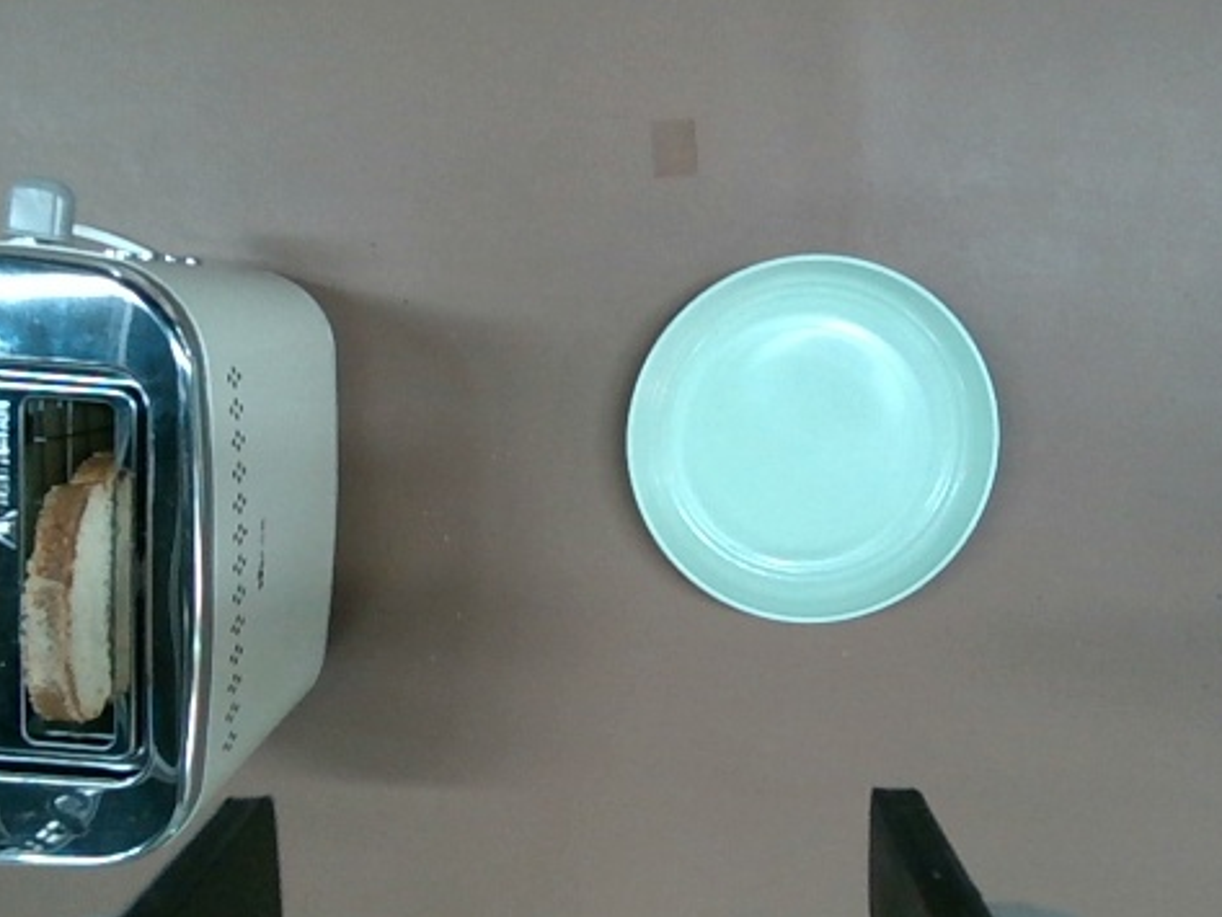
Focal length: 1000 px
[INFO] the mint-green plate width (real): 20.2 cm.
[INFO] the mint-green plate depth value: 55.0 cm.
